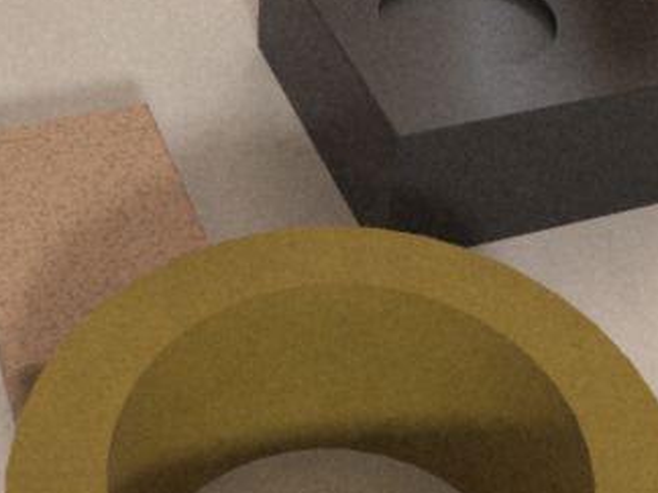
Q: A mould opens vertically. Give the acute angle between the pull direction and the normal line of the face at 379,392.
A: 90°
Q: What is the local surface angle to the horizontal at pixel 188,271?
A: 0°
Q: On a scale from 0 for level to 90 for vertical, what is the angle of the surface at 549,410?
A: 90°
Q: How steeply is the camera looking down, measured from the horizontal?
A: 44°
